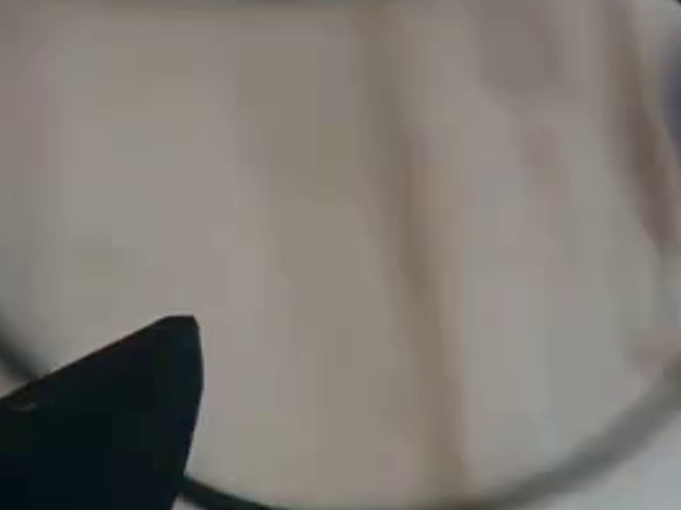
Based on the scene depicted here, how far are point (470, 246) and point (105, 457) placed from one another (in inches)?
7.40

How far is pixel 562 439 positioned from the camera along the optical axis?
0.264 meters

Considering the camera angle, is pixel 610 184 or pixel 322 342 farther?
pixel 610 184

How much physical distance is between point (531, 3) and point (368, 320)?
135 millimetres

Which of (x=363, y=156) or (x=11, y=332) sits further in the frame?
(x=363, y=156)

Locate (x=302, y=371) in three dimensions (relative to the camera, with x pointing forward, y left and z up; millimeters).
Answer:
(227, 9, -31)

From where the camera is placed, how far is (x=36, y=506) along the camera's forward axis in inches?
2.90

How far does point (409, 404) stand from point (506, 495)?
0.143 feet

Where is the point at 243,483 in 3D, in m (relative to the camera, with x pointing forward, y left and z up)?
(0.215, 0.023, -0.057)

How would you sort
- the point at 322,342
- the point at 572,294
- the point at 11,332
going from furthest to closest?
the point at 572,294
the point at 322,342
the point at 11,332

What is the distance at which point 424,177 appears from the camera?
0.257 m

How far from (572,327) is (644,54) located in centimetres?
12.0

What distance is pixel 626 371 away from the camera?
11.12 inches

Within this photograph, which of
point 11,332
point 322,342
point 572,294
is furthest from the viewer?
point 572,294

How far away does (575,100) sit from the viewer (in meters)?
0.293

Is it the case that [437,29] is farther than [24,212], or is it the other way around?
[437,29]

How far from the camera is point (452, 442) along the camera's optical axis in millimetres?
245

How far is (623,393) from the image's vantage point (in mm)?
280

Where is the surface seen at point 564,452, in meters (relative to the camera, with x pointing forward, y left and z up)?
(0.264, -0.072, -0.063)

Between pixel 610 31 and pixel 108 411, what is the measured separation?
0.907 feet

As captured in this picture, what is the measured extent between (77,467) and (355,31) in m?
0.197

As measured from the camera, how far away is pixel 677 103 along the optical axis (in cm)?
31.6

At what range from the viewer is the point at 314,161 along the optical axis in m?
0.240
